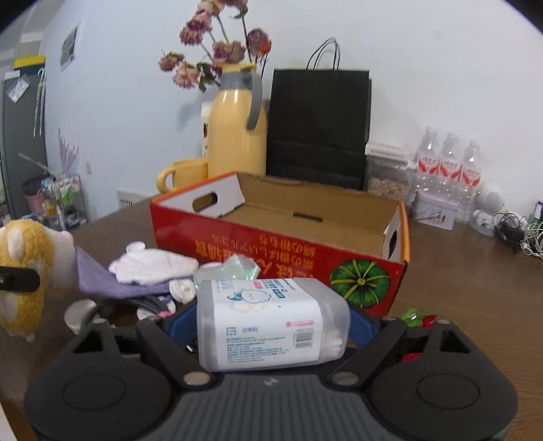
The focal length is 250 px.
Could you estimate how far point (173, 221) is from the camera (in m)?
0.305

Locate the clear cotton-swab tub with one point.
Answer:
[272, 326]

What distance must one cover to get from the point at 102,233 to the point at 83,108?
1430 millimetres

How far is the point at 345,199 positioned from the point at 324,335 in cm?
35.3

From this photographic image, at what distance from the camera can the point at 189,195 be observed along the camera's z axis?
1.264ft

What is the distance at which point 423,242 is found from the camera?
0.413 meters

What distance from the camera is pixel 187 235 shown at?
0.999 ft

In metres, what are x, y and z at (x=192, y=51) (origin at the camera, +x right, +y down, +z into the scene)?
(-0.296, -0.717, 0.695)

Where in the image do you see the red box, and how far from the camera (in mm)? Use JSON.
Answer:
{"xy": [282, 250], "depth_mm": 250}

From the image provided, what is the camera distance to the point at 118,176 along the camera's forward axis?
113.8 cm

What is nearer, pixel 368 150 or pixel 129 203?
pixel 368 150

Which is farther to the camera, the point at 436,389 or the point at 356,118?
the point at 356,118

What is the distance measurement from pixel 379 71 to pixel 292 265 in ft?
1.967

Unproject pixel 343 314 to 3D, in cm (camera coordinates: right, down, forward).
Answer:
(3.2, 3.2, 10.9)

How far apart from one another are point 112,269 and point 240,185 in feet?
1.018

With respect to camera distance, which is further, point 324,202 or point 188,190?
point 324,202

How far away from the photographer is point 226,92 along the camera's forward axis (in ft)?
1.551

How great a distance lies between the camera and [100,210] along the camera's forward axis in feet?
4.466

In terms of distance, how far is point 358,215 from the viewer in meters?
0.423
